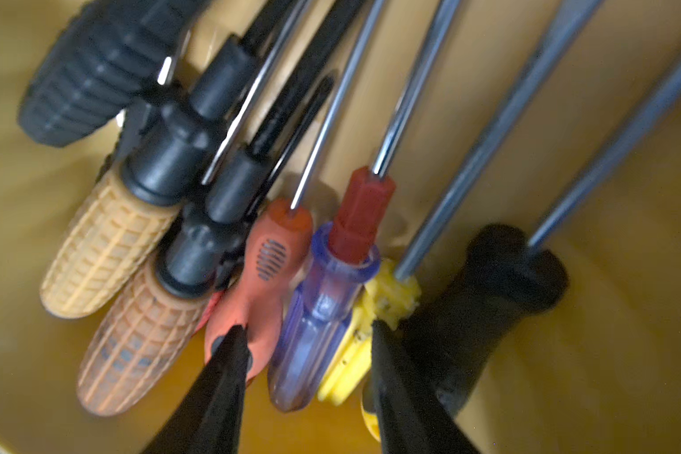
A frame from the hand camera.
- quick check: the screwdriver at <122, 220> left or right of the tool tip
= left
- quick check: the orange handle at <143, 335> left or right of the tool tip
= left
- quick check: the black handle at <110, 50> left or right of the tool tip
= left
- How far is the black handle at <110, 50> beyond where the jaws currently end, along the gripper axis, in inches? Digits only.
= 0.6
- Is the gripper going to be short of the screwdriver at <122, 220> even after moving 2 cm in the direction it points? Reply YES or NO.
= NO
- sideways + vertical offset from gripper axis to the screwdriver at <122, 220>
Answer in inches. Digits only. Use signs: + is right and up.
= [-2.0, 1.6]
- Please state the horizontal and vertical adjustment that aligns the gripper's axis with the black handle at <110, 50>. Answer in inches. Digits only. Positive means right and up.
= [-1.8, 3.3]
